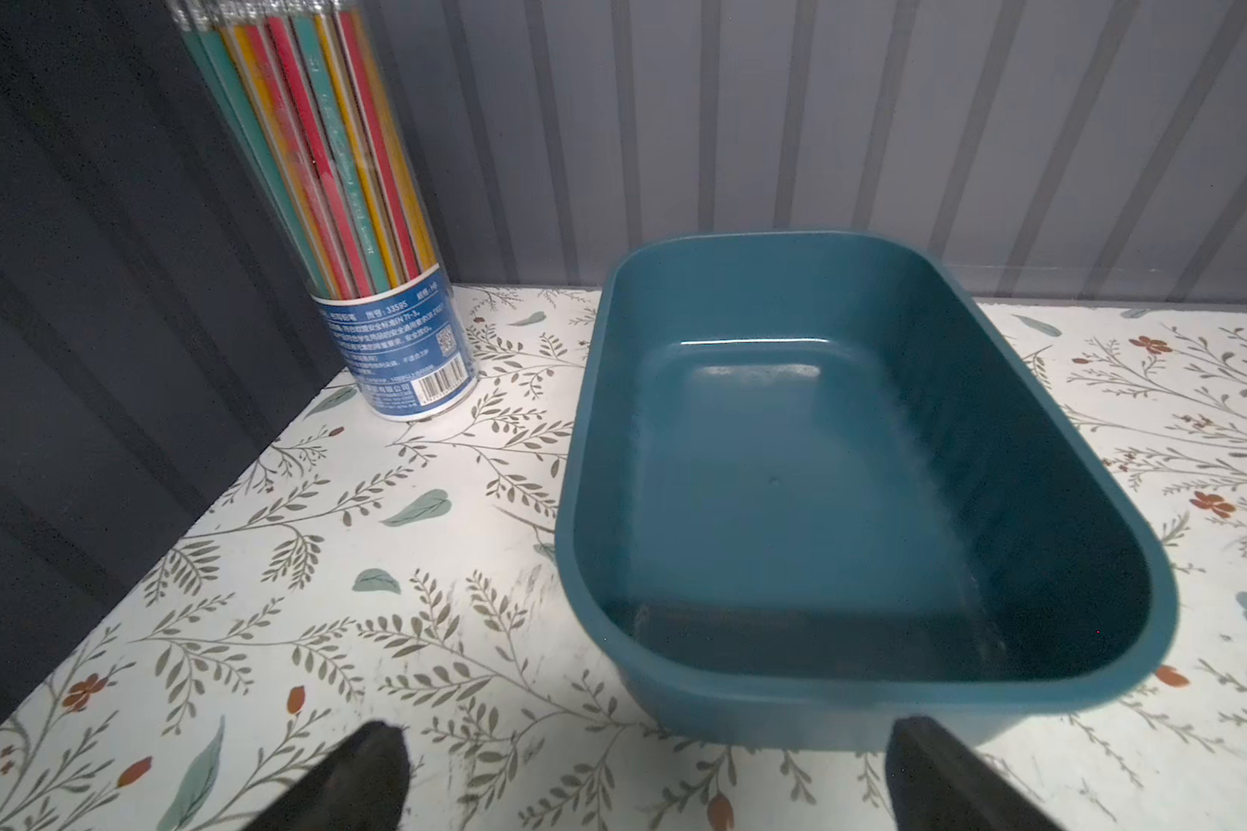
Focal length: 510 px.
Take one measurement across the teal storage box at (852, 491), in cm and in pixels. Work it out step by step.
True size ≈ 16.5 cm
Edge pixels: (562, 491), (1121, 491)
Apparent size = 1121 − 562 = 559 px
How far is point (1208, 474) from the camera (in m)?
0.23
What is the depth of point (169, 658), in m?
0.20
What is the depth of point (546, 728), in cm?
17.6
